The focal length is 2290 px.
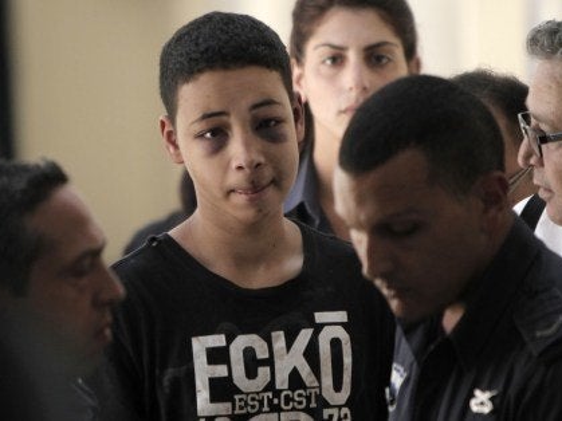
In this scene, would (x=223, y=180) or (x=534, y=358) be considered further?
(x=223, y=180)

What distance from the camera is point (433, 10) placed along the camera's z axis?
1113 cm

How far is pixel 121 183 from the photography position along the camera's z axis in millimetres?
9964

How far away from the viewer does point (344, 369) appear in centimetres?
456

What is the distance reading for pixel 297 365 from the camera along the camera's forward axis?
14.8ft

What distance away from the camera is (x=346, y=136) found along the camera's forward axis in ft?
12.4

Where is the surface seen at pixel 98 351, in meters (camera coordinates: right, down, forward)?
(-0.26, 0.20, 3.23)

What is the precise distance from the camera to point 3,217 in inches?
108

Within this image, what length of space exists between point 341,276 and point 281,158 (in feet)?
0.93

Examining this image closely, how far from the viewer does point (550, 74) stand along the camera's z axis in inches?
197

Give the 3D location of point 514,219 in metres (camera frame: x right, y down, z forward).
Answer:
(0.39, 0.01, 3.80)

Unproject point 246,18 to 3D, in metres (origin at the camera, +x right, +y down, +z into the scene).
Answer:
(-0.08, -0.42, 4.98)

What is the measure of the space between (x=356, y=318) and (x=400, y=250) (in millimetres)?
994

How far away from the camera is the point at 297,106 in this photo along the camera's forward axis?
5.01m

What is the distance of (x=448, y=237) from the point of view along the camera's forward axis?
3.68 metres

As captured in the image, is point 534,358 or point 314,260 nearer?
point 534,358

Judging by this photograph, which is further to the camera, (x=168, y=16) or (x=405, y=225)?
(x=168, y=16)

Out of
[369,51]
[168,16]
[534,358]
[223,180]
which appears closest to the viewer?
[534,358]

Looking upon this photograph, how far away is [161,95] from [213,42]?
0.92 ft

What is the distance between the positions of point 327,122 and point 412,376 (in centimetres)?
278

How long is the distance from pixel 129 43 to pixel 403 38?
3462 mm

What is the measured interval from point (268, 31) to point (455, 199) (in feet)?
4.46

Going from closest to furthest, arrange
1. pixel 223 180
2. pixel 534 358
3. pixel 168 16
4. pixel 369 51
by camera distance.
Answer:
pixel 534 358
pixel 223 180
pixel 369 51
pixel 168 16
